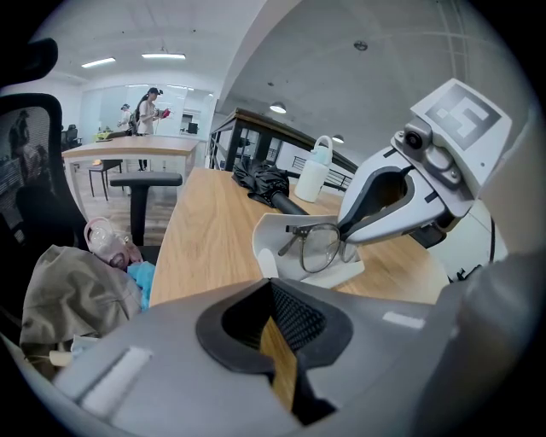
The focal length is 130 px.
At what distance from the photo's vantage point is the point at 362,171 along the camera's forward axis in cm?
12.3

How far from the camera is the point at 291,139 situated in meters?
0.63

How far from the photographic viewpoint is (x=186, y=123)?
3540 mm

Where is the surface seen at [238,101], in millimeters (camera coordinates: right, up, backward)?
(-1243, 4677, -4232)

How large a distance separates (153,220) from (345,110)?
579.3 centimetres

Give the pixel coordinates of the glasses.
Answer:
(320,245)

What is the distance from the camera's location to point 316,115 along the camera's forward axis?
4.20 meters

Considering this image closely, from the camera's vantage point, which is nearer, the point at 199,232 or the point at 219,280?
the point at 219,280

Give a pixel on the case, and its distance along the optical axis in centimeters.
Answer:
[273,232], 15.6 centimeters

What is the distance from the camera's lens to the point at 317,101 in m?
3.43

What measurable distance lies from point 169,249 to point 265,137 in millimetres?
627

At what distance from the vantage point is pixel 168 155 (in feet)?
1.96

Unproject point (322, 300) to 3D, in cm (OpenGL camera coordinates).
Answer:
(3.1, -4.9, -6.2)

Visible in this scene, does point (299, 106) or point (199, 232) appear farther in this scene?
point (299, 106)

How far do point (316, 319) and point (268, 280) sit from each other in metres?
0.06

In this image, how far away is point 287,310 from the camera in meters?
0.08

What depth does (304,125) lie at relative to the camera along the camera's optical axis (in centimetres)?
502.5

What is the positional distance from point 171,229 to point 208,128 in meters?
5.46

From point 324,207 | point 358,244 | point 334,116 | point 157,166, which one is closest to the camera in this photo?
point 358,244
